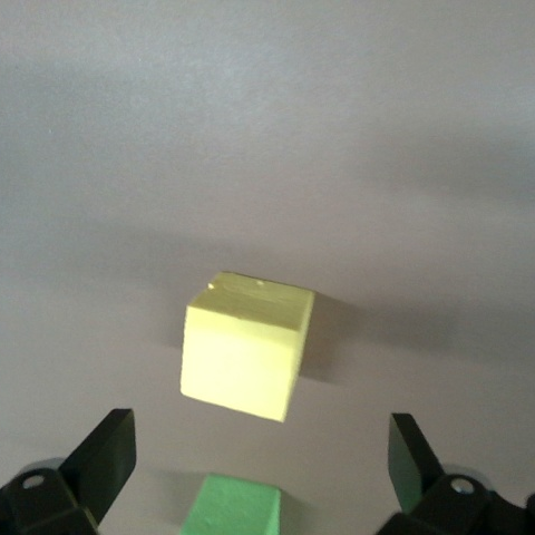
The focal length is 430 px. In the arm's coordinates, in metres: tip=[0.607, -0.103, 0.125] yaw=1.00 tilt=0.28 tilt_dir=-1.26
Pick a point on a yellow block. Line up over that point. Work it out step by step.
Yellow block: at (247, 347)
Spot straight below the gripper: (294, 349)
Gap right in the picture ≈ -0.026 m
Gap up in the picture ≈ -0.001 m
Picture right, in the arm's axes = (cos(yaw), sin(yaw)) = (cos(1.00), sin(1.00)) = (0.540, 0.841)
Picture up, in the arm's axes = (-sin(yaw), cos(yaw)) = (-0.841, 0.540)
Move = gap right * picture right + gap up * picture up = -0.026 * (0.540, 0.841) + (-0.001) * (-0.841, 0.540) = (-0.013, -0.022) m
Target = tip + move = (0.607, -0.103) + (-0.013, -0.022) = (0.594, -0.125) m
Length of the move = sqrt((-0.013)^2 + (-0.022)^2) = 0.026 m
Lined up already (within 0.02 m)? 0.026 >= 0.02, so no
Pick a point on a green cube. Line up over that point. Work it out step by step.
Green cube: at (232, 507)
Spot straight below the gripper: (294, 349)
Gap right in the picture ≈ -0.056 m
Gap up in the picture ≈ -0.155 m
Picture right, in the arm's axes = (cos(yaw), sin(yaw)) = (cos(1.00), sin(1.00)) = (0.540, 0.841)
Picture up, in the arm's axes = (-sin(yaw), cos(yaw)) = (-0.841, 0.540)
Move = gap right * picture right + gap up * picture up = -0.056 * (0.540, 0.841) + (-0.155) * (-0.841, 0.540) = (0.100, -0.131) m
Target = tip + move = (0.607, -0.103) + (0.100, -0.131) = (0.707, -0.234) m
Length of the move = sqrt(0.100^2 + (-0.131)^2) = 0.165 m
Lined up already (within 0.02 m)? 0.165 >= 0.02, so no
